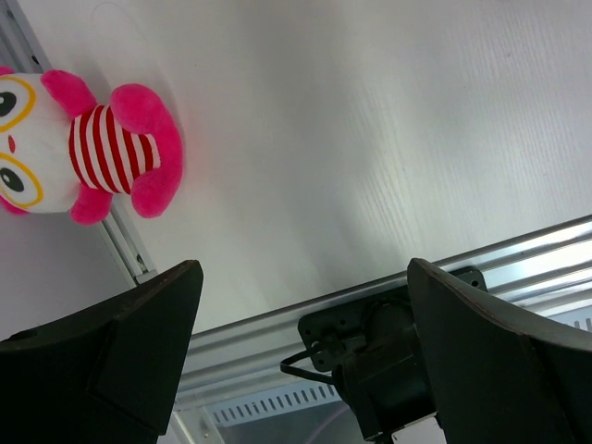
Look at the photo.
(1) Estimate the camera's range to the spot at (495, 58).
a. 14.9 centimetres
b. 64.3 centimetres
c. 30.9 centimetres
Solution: c
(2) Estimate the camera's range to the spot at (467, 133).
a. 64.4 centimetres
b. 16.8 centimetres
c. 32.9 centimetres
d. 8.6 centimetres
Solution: c
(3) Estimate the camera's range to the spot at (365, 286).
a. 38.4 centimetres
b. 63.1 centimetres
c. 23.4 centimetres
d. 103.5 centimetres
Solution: a
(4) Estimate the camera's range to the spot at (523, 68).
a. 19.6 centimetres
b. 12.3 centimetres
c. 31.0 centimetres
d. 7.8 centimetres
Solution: c
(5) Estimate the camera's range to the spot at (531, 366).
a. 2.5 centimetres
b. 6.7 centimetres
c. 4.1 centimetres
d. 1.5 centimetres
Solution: b
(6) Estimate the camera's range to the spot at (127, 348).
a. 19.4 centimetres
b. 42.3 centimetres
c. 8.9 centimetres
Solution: c
